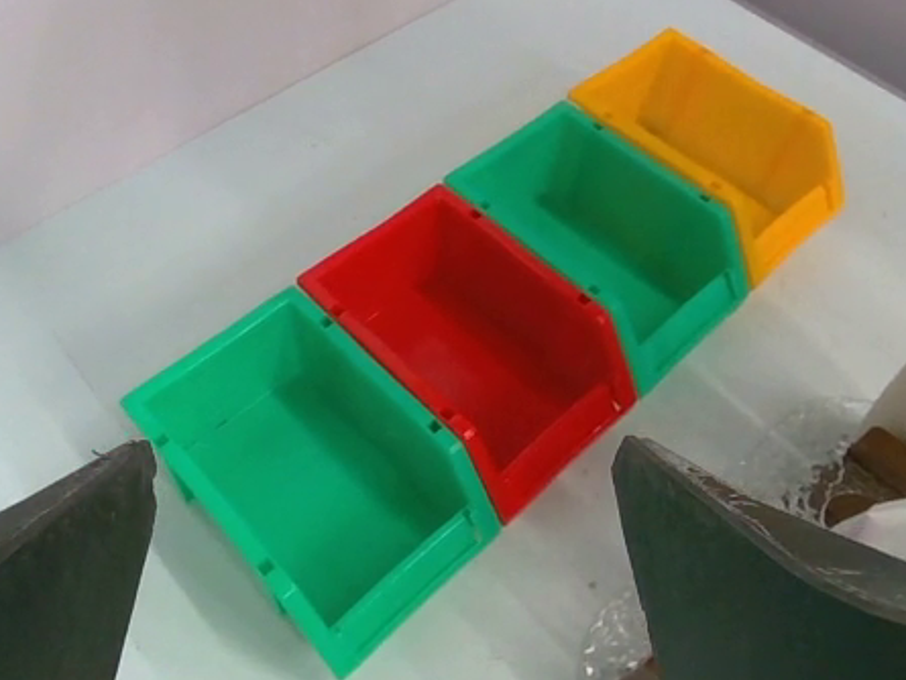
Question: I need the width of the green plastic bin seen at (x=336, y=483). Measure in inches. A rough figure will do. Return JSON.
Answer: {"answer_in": 5}

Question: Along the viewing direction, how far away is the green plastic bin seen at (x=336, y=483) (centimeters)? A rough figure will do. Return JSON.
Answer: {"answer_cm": 49}

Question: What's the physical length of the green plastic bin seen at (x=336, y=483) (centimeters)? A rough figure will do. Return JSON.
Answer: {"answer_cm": 19}

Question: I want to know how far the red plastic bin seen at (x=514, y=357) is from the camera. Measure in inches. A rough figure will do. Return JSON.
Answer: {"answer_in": 21}

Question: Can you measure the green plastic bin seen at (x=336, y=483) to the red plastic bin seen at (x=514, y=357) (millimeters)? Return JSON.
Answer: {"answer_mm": 149}

